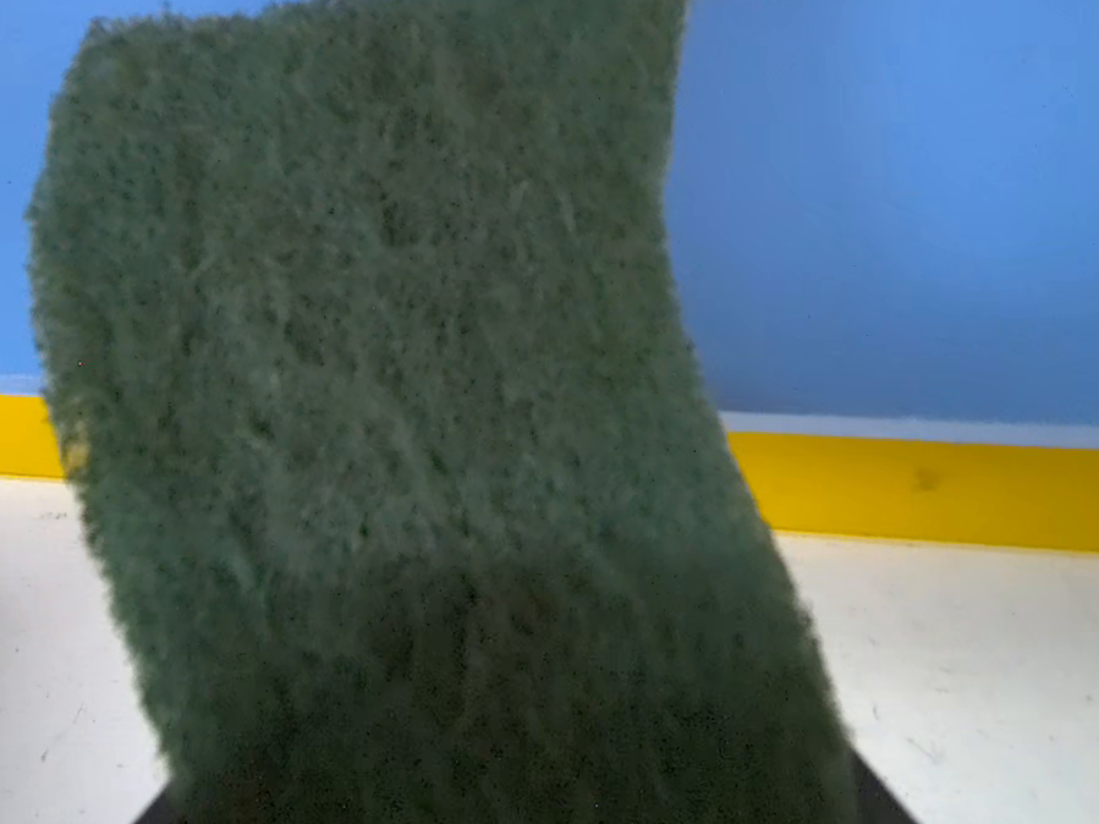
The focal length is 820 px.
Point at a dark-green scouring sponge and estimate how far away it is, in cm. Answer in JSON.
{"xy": [435, 286], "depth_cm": 8.0}
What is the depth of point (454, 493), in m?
0.078
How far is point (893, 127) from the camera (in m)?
0.144
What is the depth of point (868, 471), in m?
0.250
